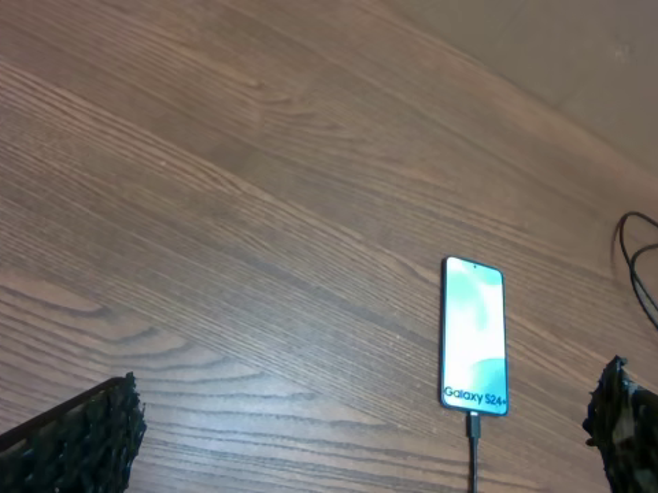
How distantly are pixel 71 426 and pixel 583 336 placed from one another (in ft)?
1.83

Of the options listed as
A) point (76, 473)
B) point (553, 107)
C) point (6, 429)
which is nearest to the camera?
point (76, 473)

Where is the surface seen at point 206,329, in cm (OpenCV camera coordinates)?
(-10.0, 6.8, 37.0)

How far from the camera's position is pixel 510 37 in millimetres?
610

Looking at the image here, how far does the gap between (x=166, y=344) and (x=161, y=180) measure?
5.82 inches

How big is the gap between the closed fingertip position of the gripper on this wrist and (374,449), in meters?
0.32

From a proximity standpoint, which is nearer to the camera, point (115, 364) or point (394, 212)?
point (115, 364)

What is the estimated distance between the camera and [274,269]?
411mm

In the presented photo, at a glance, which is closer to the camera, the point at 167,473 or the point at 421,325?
the point at 167,473

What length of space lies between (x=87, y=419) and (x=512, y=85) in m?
0.71

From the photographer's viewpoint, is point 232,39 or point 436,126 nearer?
point 232,39

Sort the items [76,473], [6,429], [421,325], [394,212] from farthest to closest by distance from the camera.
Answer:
[394,212], [421,325], [6,429], [76,473]

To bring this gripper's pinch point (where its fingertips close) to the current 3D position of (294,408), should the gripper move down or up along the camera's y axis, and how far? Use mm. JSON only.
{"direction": "down", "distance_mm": 100}

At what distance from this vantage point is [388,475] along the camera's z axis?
0.37 m

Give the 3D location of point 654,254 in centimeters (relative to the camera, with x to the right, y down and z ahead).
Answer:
(47.4, 1.1, 61.6)

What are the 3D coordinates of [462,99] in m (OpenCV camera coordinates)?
(0.183, -0.201, 0.598)

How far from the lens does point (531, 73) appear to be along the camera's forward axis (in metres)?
0.64

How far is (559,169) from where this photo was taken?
0.61 meters

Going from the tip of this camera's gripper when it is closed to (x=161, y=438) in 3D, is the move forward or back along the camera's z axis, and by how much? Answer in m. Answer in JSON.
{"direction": "forward", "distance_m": 0.235}

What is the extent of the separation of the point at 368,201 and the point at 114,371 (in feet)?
0.93

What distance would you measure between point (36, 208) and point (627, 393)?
1.339 ft

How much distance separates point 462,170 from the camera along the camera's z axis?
54.4cm

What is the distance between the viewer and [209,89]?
46.2cm

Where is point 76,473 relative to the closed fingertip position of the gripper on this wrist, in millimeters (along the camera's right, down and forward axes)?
(-47, 4, -18)

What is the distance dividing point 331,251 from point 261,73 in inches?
8.57

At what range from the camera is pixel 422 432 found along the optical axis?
0.40m

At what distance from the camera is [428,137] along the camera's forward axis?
546 millimetres
